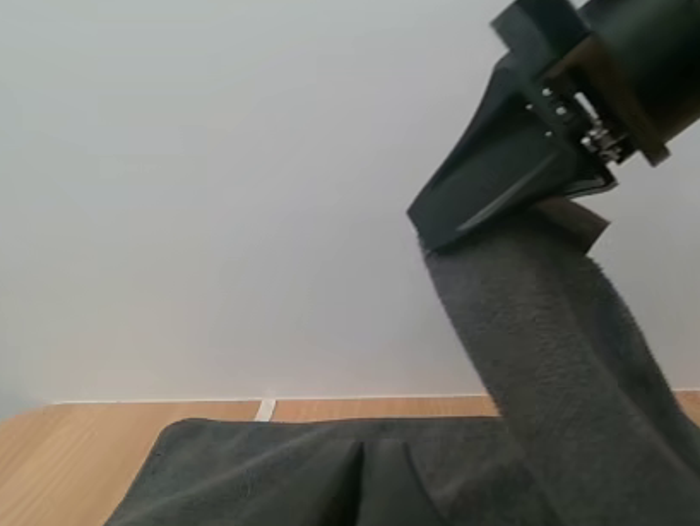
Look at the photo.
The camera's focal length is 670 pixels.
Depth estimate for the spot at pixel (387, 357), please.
519 mm
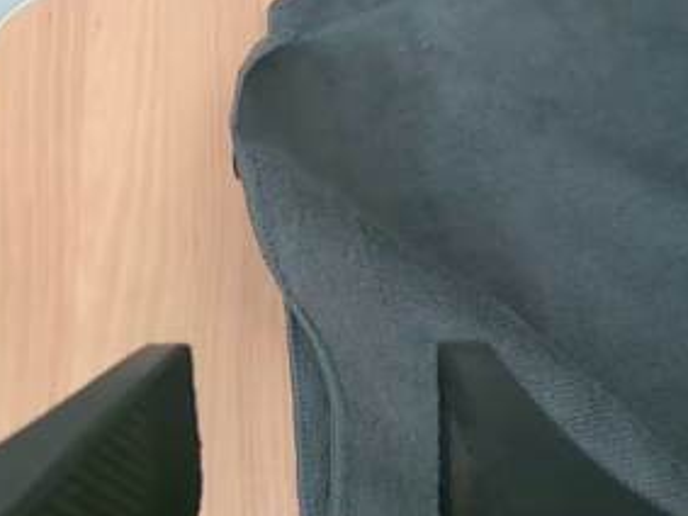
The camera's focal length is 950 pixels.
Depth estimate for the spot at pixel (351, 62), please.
382 mm
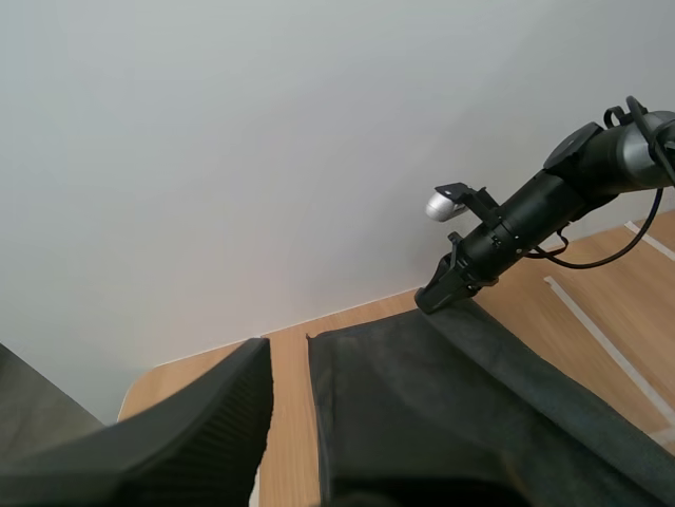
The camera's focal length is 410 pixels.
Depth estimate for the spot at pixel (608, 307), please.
525 mm
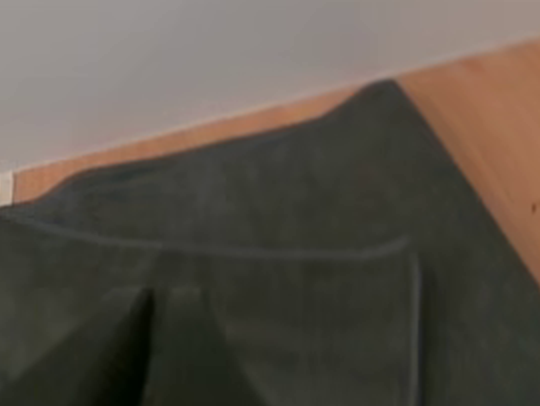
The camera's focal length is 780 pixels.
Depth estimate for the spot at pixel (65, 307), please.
437 mm
